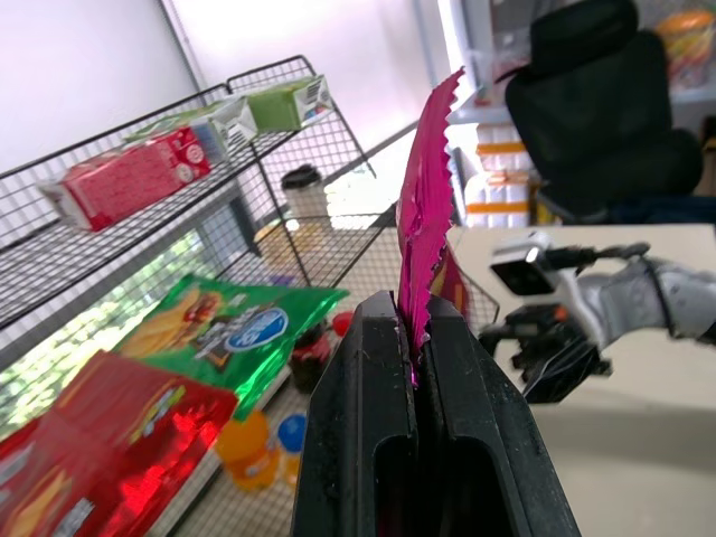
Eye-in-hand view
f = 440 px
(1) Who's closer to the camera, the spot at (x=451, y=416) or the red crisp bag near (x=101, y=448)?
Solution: spot at (x=451, y=416)
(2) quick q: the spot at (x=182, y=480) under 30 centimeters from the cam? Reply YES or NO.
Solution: YES.
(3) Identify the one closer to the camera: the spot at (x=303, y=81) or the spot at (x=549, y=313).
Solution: spot at (x=549, y=313)
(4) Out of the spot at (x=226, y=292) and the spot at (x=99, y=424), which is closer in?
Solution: spot at (x=99, y=424)
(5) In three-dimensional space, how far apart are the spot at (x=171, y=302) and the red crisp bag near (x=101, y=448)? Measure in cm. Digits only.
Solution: 16.7
